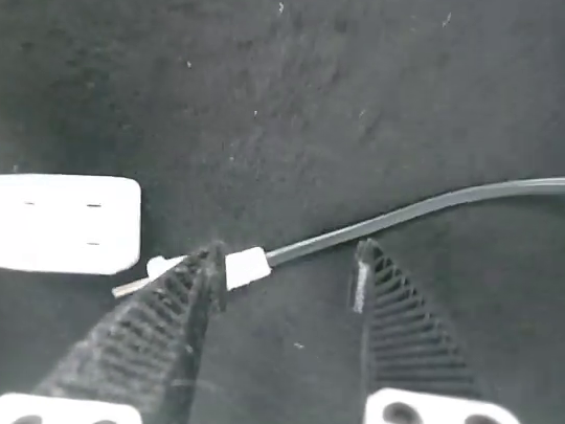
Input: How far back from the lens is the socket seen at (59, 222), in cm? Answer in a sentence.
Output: The socket seen at (59, 222) appears at a camera distance of 15.6cm.
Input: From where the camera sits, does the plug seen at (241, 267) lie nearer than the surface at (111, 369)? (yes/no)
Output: no
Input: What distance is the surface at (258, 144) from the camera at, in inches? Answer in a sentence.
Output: The surface at (258, 144) is at a depth of 6.5in.
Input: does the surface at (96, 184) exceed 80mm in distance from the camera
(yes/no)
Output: yes
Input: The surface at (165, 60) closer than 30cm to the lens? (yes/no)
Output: yes
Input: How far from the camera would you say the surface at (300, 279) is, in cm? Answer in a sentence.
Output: The surface at (300, 279) is at a depth of 17.0cm.
